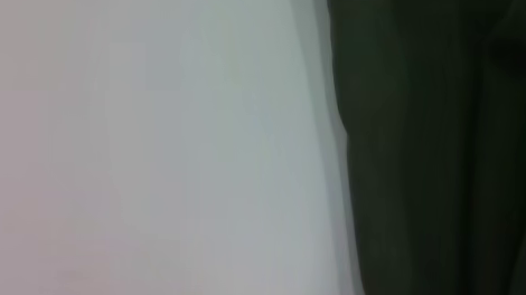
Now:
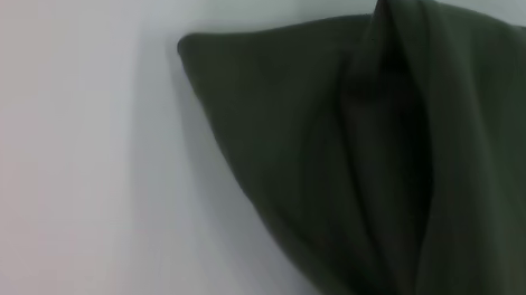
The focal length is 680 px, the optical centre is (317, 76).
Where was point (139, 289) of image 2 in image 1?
[197, 213]
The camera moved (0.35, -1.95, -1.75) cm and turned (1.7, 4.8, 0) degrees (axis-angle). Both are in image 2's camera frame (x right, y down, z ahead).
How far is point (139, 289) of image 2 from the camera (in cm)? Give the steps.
In image 1: (197, 213)
Lens distortion: small
With the camera's turn undone = (197, 213) rotated by (-1.7, -4.8, 0) degrees = (136, 237)
Shift in y = 237 - 289 = -52 px
Pixels from centre = 237 - 76 = 161 px
Depth = (focal length * move down - pixels from centre * move ahead) / shift = (680 * (-1.95) - 161 * (-1.75)) / (-52) = (-1326 - (-281.75)) / (-52) = -1044.25 / (-52) = 20.1 cm
